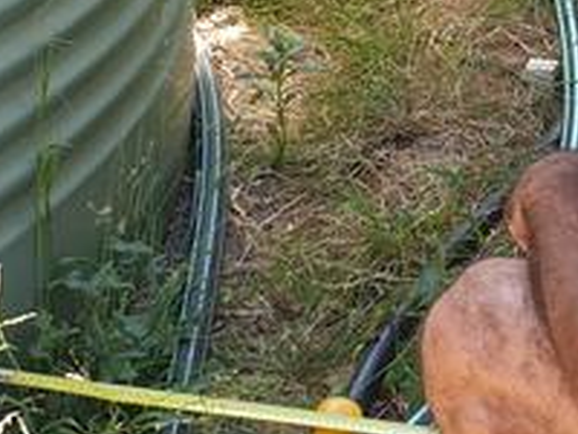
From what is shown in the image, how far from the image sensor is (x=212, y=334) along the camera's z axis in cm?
307

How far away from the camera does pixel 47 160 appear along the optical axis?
272cm

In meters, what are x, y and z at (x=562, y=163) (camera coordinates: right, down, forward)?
(0.31, -0.06, 2.03)

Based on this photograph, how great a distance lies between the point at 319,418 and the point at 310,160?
1171mm

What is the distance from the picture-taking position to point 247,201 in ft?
11.5

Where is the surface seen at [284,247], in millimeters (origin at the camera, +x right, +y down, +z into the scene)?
(-8, 56, 3295)

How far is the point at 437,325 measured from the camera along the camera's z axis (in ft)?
6.31

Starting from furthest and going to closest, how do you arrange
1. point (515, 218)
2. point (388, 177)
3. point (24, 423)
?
point (388, 177), point (24, 423), point (515, 218)

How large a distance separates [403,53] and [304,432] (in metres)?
1.28

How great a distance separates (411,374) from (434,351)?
0.90 meters

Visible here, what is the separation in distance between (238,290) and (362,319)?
0.28 m

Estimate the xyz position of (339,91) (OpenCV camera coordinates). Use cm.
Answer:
(11, -26, 373)

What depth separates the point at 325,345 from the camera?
117 inches

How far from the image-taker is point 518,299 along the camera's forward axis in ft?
6.16

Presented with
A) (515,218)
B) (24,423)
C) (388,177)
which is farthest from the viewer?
(388,177)

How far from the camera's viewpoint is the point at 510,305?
188 cm

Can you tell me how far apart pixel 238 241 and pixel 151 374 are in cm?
55

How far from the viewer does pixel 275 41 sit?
3.41 meters

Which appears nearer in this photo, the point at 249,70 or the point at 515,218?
the point at 515,218

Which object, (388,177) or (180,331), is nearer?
(180,331)

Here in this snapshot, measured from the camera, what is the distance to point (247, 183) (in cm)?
354

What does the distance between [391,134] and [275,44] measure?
1.21 feet

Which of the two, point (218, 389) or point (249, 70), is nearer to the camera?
point (218, 389)
